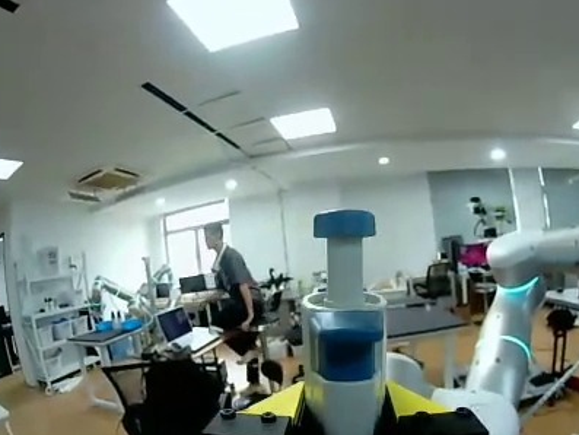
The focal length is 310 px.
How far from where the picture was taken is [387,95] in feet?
8.738

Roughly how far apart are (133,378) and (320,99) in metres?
2.567

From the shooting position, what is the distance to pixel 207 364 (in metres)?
2.481

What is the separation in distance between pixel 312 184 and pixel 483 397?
5.271 meters

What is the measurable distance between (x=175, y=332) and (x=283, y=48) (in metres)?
2.120

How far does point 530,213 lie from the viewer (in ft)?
15.055

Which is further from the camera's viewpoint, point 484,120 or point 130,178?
point 130,178

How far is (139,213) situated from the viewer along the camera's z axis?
567.9cm

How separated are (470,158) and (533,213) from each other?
1937mm

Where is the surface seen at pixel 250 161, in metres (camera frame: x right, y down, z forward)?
(-0.536, -0.755, 4.093)

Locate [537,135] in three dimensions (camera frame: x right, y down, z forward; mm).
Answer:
(3342, -1346, 3215)

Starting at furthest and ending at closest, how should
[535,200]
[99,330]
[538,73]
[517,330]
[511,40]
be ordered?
[535,200], [99,330], [538,73], [511,40], [517,330]

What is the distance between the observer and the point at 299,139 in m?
3.725

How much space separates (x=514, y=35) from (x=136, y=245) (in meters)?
6.436

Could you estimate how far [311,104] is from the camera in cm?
280.4

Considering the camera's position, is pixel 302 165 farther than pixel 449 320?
Yes

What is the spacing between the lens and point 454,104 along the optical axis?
2.754 m

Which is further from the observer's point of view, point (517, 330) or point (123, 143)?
point (123, 143)

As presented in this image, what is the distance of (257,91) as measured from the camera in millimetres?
2456

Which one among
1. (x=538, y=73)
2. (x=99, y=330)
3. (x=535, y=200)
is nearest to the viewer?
(x=538, y=73)

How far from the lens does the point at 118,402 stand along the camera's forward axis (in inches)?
92.82

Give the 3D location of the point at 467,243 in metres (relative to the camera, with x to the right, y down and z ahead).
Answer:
(3.120, 0.374, 4.819)

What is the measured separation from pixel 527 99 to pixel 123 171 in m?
4.756
